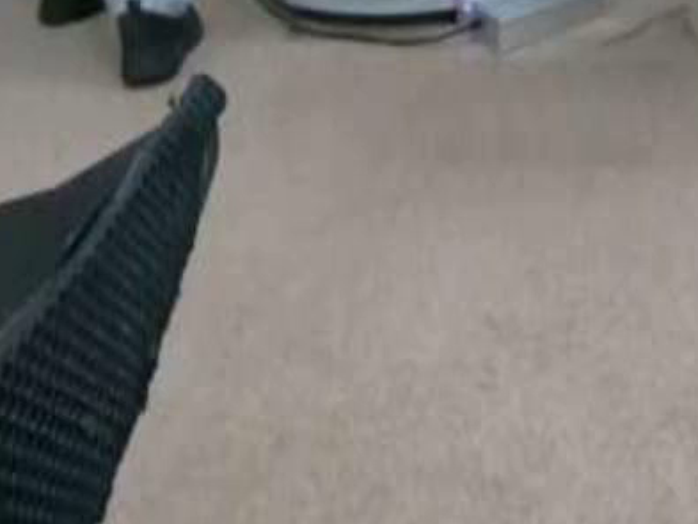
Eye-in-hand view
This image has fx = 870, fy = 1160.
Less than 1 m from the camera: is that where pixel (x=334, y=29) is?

no

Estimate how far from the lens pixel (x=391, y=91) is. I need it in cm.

132.9 cm

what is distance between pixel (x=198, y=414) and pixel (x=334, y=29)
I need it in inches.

31.3 in

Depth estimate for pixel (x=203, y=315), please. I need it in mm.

981 mm

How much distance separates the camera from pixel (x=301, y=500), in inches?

30.1 in

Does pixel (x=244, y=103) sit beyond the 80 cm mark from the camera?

yes

